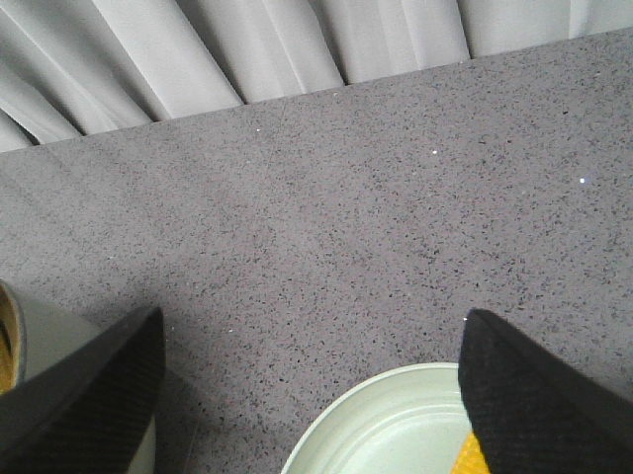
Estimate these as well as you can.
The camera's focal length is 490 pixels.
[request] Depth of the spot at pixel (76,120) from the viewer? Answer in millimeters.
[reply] The camera is 649 mm from the spot at pixel (76,120).
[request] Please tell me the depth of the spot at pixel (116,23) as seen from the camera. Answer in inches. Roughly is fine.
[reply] It's 19 in away.
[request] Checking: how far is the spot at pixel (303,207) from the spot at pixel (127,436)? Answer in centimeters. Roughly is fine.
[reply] Around 36 cm.
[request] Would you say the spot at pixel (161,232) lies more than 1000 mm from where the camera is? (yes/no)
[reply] No.
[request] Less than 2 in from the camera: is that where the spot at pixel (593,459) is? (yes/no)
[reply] No.
